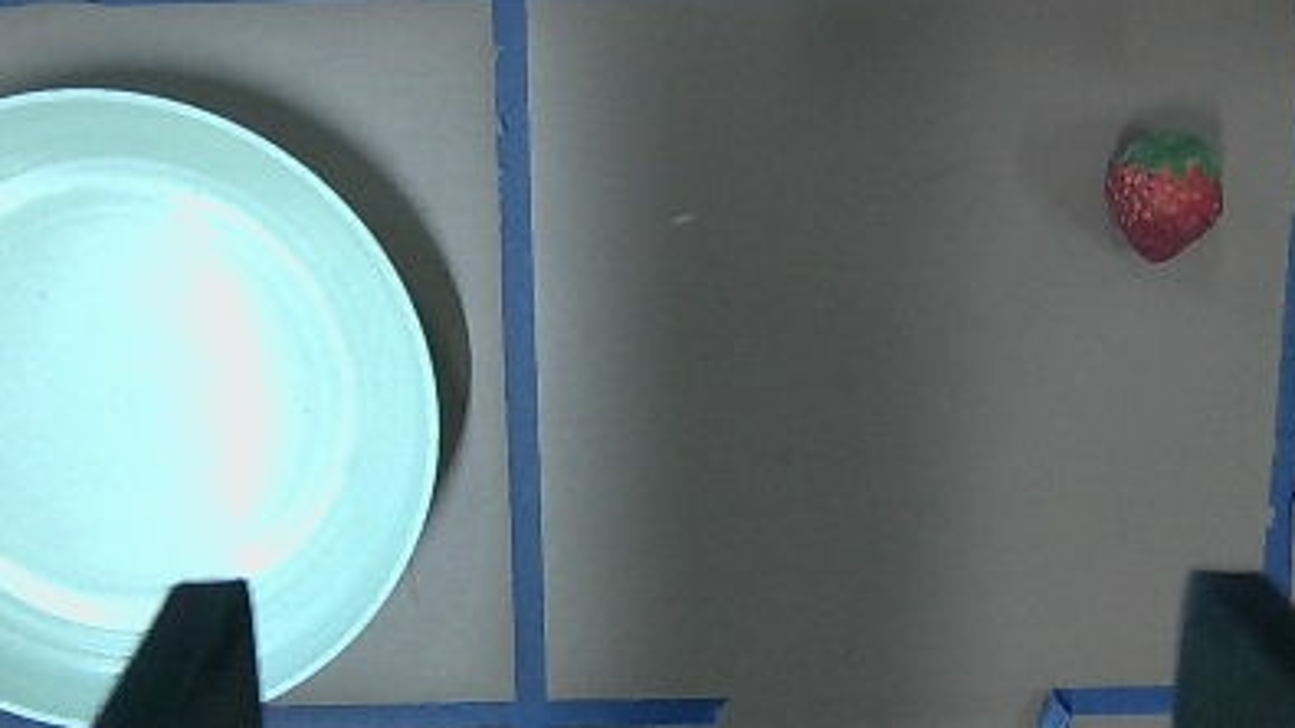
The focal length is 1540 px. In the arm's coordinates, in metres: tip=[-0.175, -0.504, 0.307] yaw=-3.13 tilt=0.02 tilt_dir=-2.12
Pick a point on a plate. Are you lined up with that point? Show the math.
Plate: pixel (99, 355)
Going straight down, the gripper lands at: (653, 190)
Offset right in the picture ≈ -0.169 m
Offset up in the picture ≈ -0.047 m
Picture right, in the arm's axes = (cos(yaw), sin(yaw)) = (cos(-3.13), sin(-3.13)) = (-1.000, -0.012)
Picture up, in the arm's axes = (-sin(yaw), cos(yaw)) = (0.012, -1.000)
Move = offset right * picture right + offset up * picture up = -0.169 * (-1.000, -0.012) + (-0.047) * (0.012, -1.000) = (0.168, 0.049) m
Goal = tip + move = (-0.175, -0.504) + (0.168, 0.049) = (-0.007, -0.455) m
Distance to move = sqrt(0.168^2 + 0.049^2) = 0.175 m
Lined up (within 0.02 m)? 0.175 >= 0.02, so no
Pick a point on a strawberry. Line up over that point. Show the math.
Strawberry: pixel (1162, 188)
Going straight down, the gripper lands at: (653, 190)
Offset right in the picture ≈ 0.143 m
Offset up in the picture ≈ 0.001 m
Picture right, in the arm's axes = (cos(yaw), sin(yaw)) = (cos(-3.13), sin(-3.13)) = (-1.000, -0.012)
Picture up, in the arm's axes = (-sin(yaw), cos(yaw)) = (0.012, -1.000)
Move = offset right * picture right + offset up * picture up = 0.143 * (-1.000, -0.012) + 0.001 * (0.012, -1.000) = (-0.143, -0.003) m
Goal = tip + move = (-0.175, -0.504) + (-0.143, -0.003) = (-0.318, -0.507) m
Distance to move = sqrt((-0.143)^2 + (-0.003)^2) = 0.143 m
Lined up before the move (within 0.02 m)? 0.143 >= 0.02, so no
